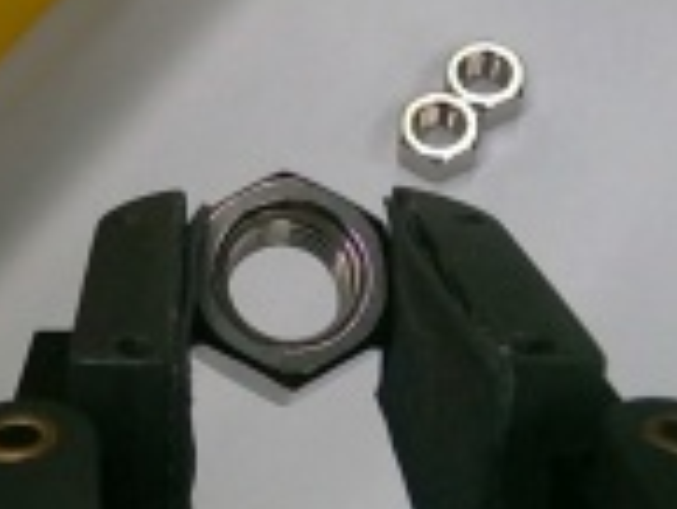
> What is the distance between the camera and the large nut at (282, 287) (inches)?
about 10.6in
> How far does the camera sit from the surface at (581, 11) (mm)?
about 304mm
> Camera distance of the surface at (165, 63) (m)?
about 0.299m
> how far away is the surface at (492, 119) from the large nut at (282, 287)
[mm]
about 75mm
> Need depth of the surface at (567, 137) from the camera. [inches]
about 11.3in
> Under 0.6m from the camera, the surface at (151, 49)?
yes
